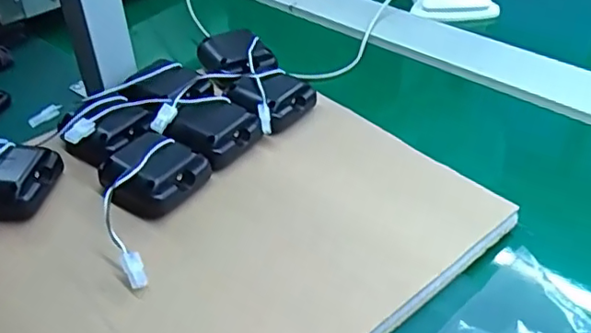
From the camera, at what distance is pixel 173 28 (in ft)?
2.873

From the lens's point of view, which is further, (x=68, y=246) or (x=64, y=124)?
(x=64, y=124)

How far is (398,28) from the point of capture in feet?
2.307

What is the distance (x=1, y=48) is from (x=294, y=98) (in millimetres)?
336

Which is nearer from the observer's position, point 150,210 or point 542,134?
point 150,210

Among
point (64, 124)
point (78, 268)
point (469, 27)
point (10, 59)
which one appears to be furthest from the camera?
point (469, 27)

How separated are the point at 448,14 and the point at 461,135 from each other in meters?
0.198

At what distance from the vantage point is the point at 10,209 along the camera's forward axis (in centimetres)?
44.1

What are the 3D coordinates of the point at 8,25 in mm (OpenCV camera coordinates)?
(-316, -156, 649)

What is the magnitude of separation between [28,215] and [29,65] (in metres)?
0.254

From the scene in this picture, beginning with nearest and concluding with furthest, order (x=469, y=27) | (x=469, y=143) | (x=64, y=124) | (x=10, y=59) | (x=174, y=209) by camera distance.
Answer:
(x=174, y=209) → (x=64, y=124) → (x=10, y=59) → (x=469, y=27) → (x=469, y=143)

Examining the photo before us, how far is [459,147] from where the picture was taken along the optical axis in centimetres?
86.9

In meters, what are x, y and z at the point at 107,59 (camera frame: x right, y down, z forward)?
(-0.173, -0.099, 0.542)

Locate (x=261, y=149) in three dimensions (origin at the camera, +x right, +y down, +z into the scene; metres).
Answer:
(-0.029, -0.015, 0.507)

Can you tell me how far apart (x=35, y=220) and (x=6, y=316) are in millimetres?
89

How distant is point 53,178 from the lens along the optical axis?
46.8cm

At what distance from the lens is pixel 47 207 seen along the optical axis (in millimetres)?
461

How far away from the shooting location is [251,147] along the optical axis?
19.84 inches

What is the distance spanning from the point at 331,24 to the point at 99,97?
0.323 meters

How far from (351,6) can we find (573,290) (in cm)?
50.9

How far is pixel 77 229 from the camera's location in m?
0.448

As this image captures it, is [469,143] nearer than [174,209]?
No

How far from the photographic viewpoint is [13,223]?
0.442m
